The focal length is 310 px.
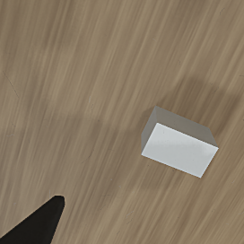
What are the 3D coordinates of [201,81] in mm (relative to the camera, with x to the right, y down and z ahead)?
(54, -27, 205)

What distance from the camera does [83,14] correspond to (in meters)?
0.194

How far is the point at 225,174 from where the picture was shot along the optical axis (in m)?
0.232

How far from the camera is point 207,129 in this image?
213 mm

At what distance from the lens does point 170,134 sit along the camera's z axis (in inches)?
7.42

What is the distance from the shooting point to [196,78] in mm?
204

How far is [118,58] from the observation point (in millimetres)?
203

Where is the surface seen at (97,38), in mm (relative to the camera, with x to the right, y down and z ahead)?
(-15, -54, 199)

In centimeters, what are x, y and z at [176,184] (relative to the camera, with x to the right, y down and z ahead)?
(4.3, 4.9, 23.8)

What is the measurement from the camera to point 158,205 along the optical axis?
0.248 m

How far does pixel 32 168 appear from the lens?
0.791 feet

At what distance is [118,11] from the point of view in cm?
19.1
